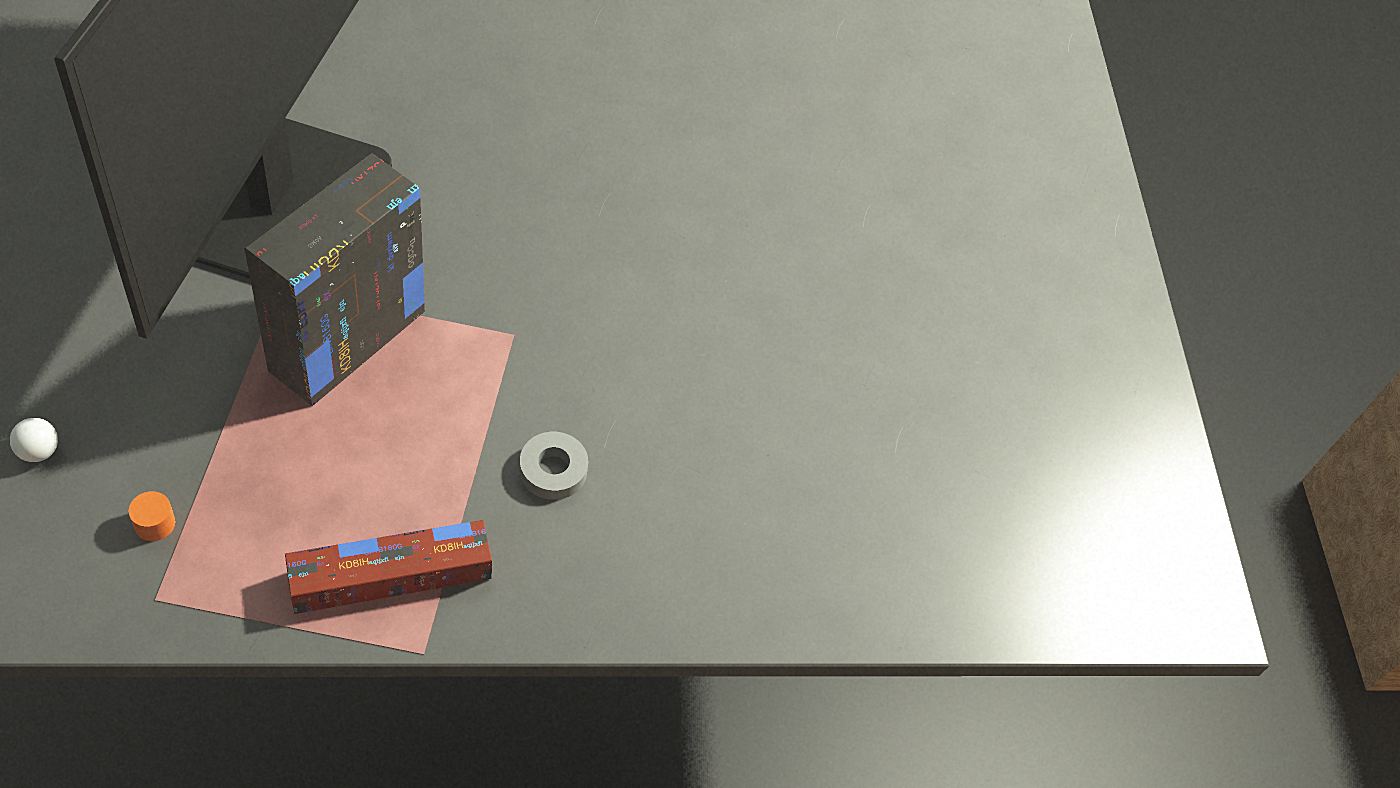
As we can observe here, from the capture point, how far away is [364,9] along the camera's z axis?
189.5cm

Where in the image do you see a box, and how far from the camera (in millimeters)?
(339, 277), 1466 millimeters

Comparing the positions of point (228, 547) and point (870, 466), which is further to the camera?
point (870, 466)

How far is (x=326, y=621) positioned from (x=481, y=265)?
44.9cm

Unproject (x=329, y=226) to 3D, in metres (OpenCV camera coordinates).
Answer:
(-0.348, -0.157, 1.450)

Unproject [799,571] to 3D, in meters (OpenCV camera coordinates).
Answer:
(0.099, 0.177, 1.545)

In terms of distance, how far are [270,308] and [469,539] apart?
0.957ft

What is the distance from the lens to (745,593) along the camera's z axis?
152.4cm

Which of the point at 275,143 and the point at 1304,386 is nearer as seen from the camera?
the point at 275,143

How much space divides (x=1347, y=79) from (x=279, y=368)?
107.95 inches

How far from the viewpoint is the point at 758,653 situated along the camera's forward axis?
58.68 inches

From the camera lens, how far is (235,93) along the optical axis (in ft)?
4.823

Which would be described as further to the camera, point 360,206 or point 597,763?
point 597,763

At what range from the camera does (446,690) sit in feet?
7.904

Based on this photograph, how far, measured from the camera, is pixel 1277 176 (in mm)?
3257

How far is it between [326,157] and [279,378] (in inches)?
11.73

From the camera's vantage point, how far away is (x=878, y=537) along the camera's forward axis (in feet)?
5.176

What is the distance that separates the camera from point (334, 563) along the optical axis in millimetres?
1443
